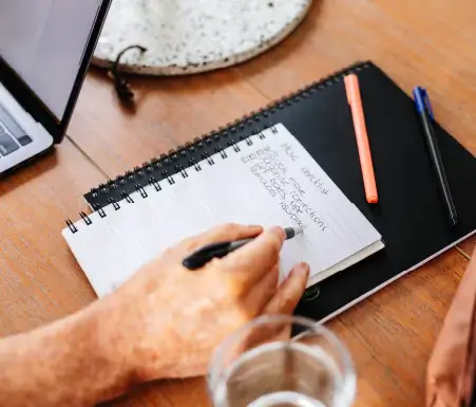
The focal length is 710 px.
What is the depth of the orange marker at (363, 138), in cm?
85.4
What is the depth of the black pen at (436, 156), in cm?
84.5
